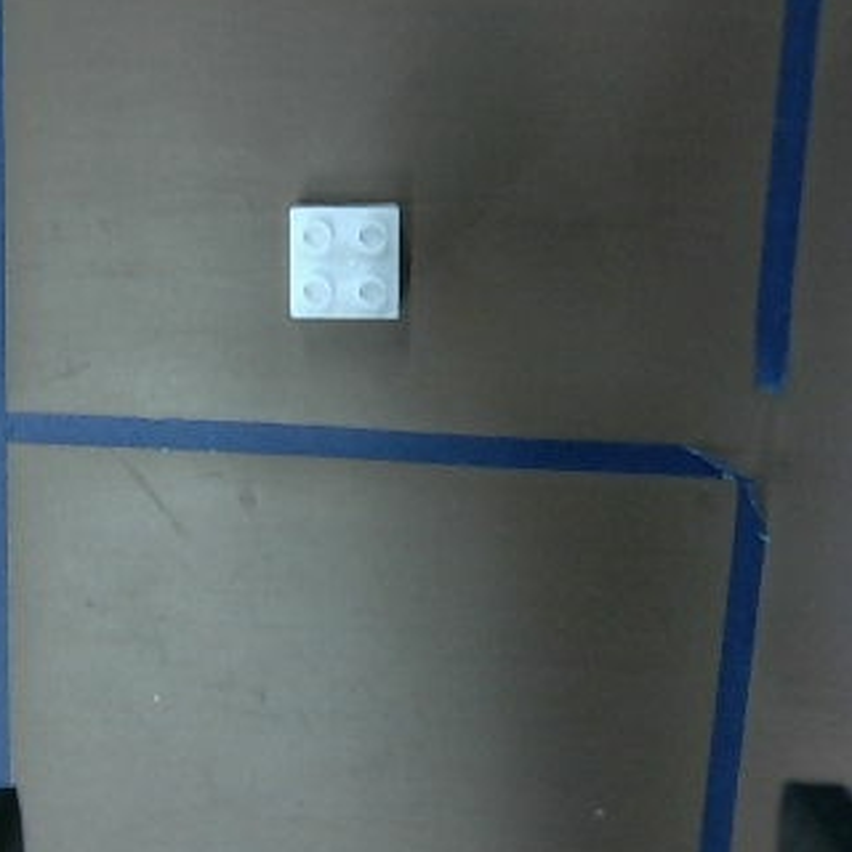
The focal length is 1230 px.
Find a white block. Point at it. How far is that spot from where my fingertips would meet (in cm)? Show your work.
Where the fingertips would meet: at (406, 799), depth ~ 16.0 cm
White block: at (342, 243), depth ~ 35.8 cm
Forward = object depth - fingertip depth = 35.8 - 16.0 = 19.8 cm
Right of the fingertips ~ -0.3 cm
Down from the fingertips ~ -9.0 cm
Total distance = sqrt(forward**2 + right**2 + down**2) = sqrt(19.8**2 + (-0.3)**2 + (-9.0)**2) = 21.8 cm
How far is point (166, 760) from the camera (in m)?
0.41
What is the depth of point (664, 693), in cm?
39.7
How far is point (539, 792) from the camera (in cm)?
40.7
